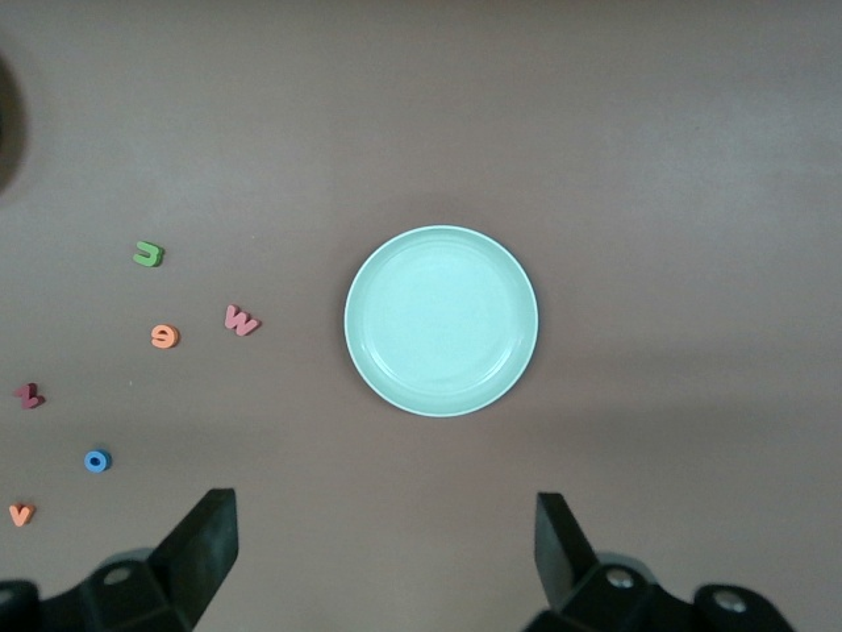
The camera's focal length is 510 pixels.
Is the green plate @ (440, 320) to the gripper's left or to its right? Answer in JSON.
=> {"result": "right"}
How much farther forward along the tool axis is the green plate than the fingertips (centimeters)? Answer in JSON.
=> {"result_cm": 38.4}
